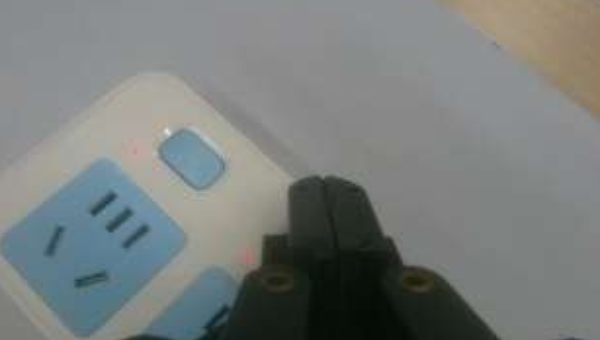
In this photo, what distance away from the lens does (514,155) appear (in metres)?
0.169

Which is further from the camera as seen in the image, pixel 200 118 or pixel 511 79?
pixel 511 79

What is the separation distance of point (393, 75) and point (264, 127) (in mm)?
59

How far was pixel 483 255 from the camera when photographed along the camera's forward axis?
0.151 metres

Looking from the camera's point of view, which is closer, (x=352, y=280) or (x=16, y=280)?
(x=352, y=280)

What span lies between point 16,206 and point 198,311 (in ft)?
0.177

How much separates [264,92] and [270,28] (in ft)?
0.102

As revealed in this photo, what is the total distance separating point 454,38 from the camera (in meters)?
0.187

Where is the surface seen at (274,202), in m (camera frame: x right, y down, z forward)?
(-0.007, 0.009, 0.116)

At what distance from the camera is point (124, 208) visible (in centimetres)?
10.9

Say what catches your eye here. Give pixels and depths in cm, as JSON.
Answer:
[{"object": "blue socket", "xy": [90, 245], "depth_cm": 10.4}, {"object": "small blue switch button", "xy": [192, 157], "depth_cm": 11.7}]

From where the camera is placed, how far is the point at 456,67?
0.181m

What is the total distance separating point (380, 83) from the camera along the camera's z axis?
173mm

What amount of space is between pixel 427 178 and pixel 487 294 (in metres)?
0.045

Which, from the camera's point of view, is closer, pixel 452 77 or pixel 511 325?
pixel 511 325

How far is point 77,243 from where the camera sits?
0.103 m

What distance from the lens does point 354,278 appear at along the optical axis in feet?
0.255

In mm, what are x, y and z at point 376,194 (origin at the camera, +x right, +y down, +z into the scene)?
(27, 9, 154)
